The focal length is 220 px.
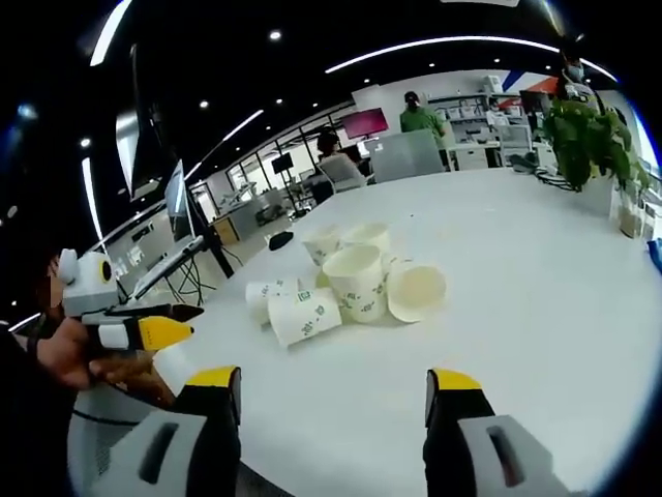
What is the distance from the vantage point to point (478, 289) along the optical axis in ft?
0.810

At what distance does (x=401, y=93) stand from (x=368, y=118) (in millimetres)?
2121

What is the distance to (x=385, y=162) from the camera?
4.112ft

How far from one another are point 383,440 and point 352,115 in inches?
122.56

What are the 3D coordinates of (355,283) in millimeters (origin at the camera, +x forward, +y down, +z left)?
(242, 21, -25)

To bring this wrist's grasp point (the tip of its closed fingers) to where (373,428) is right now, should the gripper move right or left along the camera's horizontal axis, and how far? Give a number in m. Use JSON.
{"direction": "right", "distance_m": 0.026}

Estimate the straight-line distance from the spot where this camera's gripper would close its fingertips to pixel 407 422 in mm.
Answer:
102

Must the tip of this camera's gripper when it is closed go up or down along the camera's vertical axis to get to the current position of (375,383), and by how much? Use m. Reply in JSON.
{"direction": "down", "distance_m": 0.066}

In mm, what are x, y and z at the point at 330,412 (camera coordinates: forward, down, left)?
(182, 148, 2)

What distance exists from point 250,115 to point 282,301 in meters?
4.540

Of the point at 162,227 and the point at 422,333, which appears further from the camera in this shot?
the point at 162,227

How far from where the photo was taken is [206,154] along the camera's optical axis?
13.378 feet

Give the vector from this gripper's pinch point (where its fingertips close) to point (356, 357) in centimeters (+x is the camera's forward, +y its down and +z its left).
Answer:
(10.8, 5.3, -1.6)

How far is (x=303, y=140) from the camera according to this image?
15.956ft

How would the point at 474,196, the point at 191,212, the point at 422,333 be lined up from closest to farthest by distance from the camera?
the point at 422,333, the point at 474,196, the point at 191,212

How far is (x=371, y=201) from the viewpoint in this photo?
0.792 metres

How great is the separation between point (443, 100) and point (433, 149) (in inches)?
148.80

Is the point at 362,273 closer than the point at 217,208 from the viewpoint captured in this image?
Yes

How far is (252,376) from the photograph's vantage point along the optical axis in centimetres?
25.5

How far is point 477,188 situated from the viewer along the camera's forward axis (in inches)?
22.36

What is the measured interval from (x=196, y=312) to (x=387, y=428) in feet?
0.898

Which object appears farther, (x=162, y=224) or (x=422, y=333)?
(x=162, y=224)

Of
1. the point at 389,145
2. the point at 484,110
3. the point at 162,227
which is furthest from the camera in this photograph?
the point at 162,227

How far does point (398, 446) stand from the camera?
0.422 ft

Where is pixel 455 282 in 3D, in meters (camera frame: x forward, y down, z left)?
(0.279, 0.026, -0.178)

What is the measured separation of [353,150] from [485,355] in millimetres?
3312

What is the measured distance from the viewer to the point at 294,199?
16.750 ft
